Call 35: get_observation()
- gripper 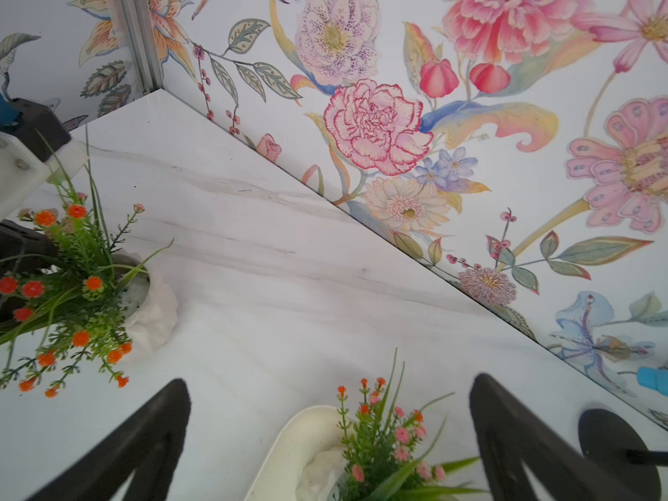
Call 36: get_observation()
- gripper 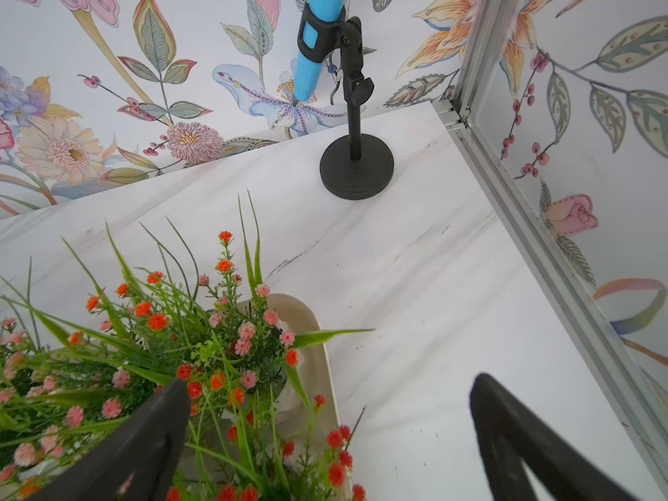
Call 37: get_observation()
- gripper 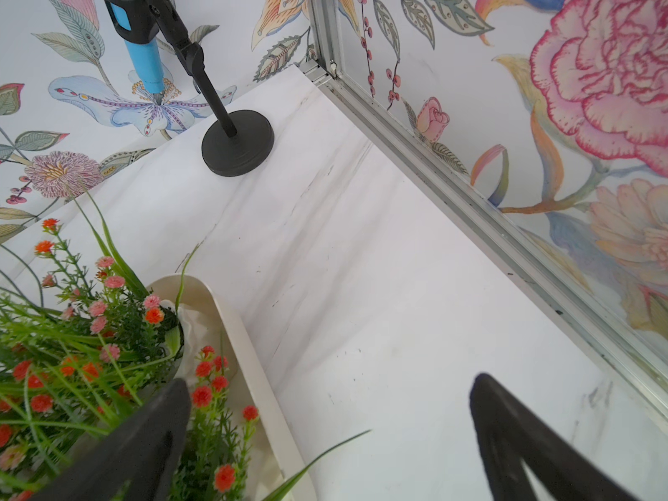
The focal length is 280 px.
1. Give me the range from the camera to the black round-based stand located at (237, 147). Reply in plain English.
Along the camera's viewing axis, the black round-based stand located at (237, 147) is 15.6 inches out.
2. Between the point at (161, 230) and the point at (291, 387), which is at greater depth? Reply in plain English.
Ranking the point at (161, 230) and the point at (291, 387) by depth, the farther comes out as the point at (161, 230).
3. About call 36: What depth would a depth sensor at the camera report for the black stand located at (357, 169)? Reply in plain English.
The black stand located at (357, 169) lies at roughly 16.0 inches from the camera.
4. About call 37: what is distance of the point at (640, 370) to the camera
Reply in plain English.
The range from the camera to the point at (640, 370) is 10.4 inches.
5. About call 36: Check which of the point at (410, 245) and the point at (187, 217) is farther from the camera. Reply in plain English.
Of the point at (410, 245) and the point at (187, 217), the camera is farther from the point at (187, 217).
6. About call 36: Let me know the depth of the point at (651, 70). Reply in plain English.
The depth of the point at (651, 70) is 9.7 inches.
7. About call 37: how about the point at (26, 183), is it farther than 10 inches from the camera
Yes.
